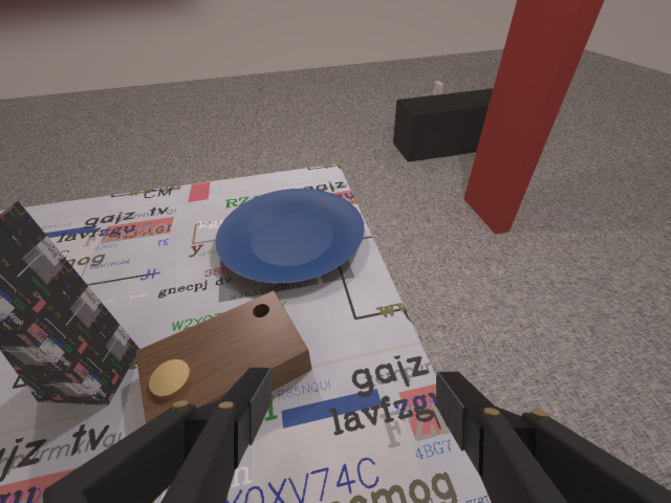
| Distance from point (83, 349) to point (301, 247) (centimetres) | 25 |
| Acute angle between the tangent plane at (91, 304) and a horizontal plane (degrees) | 90 |
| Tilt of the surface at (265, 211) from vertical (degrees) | 68 |
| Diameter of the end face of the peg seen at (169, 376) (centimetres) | 3 |
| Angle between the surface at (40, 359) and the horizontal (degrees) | 90 |
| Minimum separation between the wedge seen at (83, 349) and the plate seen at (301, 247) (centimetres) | 12 |
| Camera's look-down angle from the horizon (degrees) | 43 |
